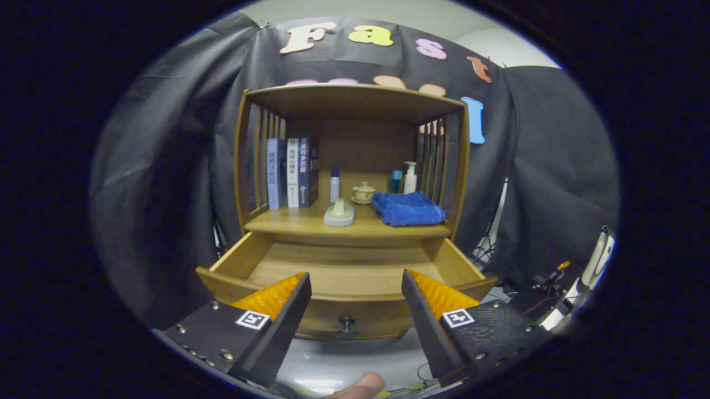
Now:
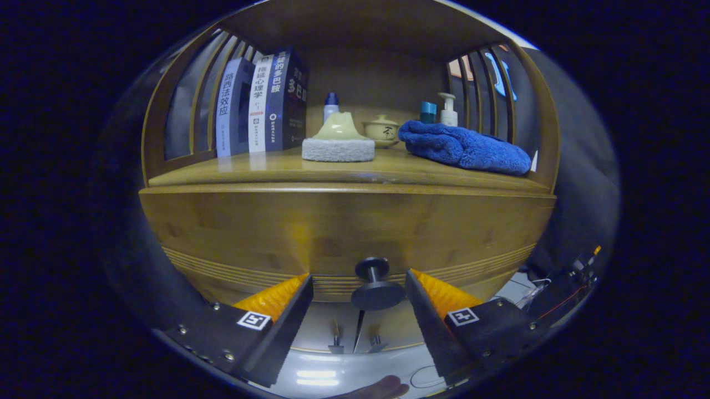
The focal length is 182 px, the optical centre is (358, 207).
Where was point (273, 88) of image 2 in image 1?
[301, 169]
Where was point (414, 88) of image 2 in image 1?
[391, 155]
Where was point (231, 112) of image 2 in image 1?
[277, 182]
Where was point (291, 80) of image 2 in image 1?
[311, 161]
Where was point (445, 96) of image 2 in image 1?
[408, 164]
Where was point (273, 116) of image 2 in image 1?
[302, 188]
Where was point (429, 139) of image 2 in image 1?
[380, 209]
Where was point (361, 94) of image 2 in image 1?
[354, 162]
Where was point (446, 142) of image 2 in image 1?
[385, 213]
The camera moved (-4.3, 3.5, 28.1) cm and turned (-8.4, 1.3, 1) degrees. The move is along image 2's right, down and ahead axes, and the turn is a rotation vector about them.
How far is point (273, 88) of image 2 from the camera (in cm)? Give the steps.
Same point in image 1: (301, 169)
Lens distortion: too large to triangulate
Depth by eye ≈ 22.5 cm
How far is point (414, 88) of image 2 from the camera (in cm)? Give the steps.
Same point in image 1: (391, 155)
Lens distortion: too large to triangulate
Depth by eye ≈ 38.9 cm
